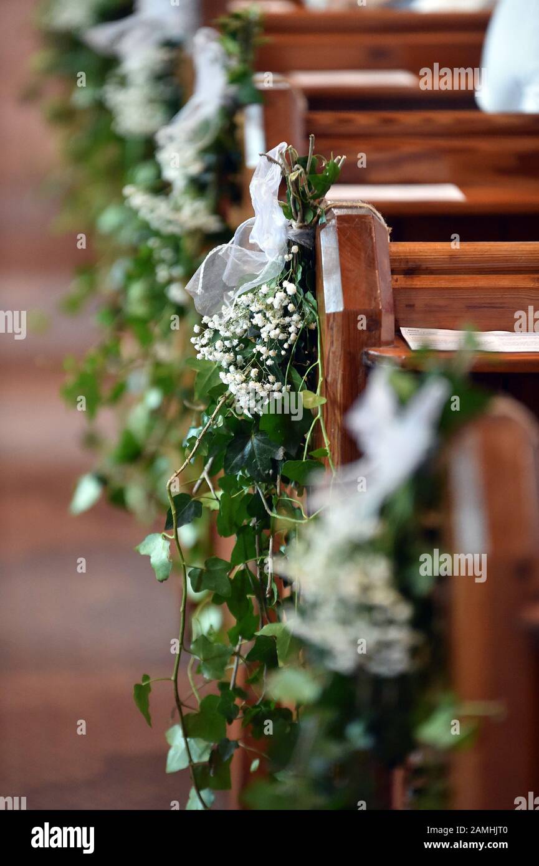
Which one's further back, the white object on pew located at (x=395, y=192) or the white organza ribbon located at (x=246, y=246)?
The white object on pew

